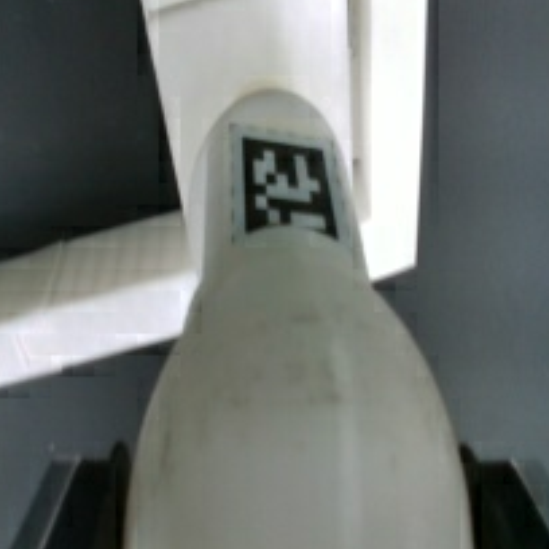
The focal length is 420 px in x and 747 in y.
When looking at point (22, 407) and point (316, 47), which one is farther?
point (22, 407)

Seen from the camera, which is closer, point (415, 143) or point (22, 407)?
point (415, 143)

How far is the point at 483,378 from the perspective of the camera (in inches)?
10.74

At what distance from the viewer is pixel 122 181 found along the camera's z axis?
20.6cm

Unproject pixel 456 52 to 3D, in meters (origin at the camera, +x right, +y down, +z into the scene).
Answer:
(0.082, -0.057, 0.194)

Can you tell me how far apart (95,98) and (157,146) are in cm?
2.9

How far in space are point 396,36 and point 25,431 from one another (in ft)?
0.820

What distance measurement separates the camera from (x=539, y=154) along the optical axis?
216 mm

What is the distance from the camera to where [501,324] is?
257 mm

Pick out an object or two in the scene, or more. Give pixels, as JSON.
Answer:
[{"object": "bulb", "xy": [294, 372]}]

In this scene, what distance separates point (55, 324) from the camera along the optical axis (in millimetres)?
196

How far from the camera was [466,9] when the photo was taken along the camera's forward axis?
0.613 ft

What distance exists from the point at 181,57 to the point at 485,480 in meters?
0.124

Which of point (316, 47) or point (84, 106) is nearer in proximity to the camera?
point (316, 47)

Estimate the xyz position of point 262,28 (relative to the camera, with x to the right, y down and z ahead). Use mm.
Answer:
(-4, -49, 151)

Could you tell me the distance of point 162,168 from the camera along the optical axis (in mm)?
205

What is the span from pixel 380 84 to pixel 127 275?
0.121 m

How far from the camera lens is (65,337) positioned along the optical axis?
7.82 inches
